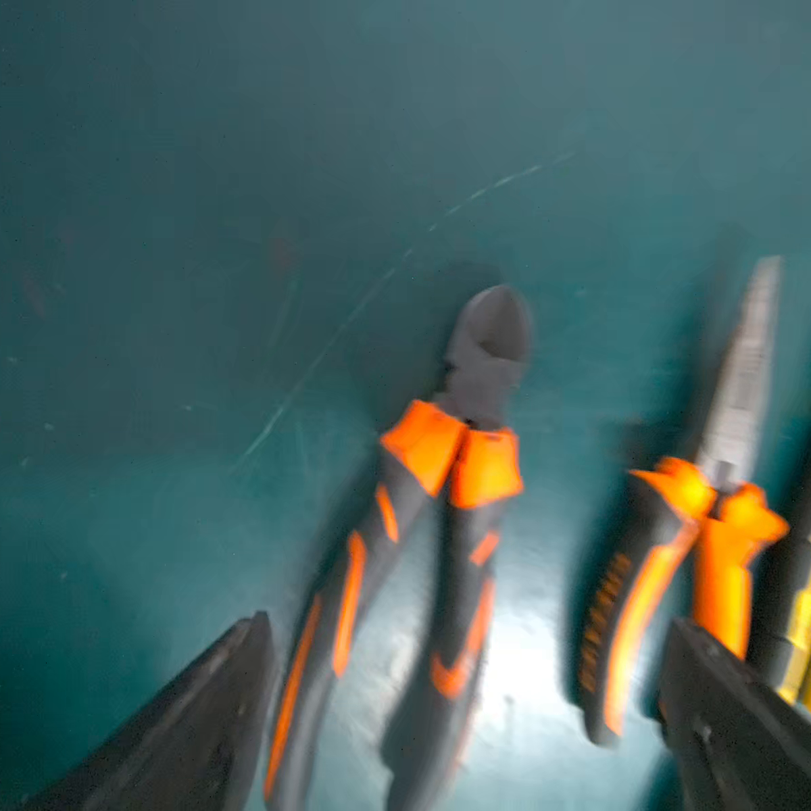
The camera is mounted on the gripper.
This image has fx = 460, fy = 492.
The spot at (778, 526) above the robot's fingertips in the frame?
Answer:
yes
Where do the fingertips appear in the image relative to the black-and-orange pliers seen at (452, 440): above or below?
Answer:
below
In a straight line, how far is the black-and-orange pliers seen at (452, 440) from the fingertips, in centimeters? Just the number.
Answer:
5.3
